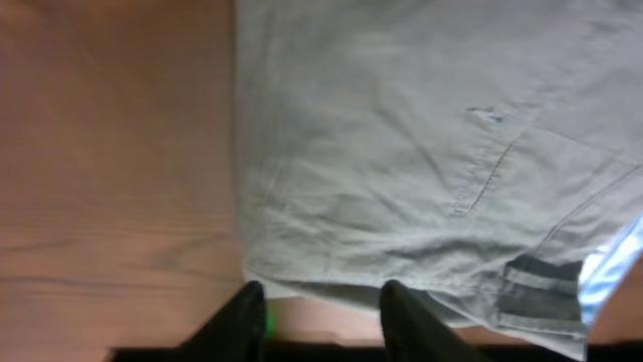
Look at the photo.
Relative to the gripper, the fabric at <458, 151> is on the right.
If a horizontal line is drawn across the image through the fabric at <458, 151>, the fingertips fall below it.
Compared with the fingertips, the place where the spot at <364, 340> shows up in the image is lower.
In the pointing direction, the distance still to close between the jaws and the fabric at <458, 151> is 0.119 metres.
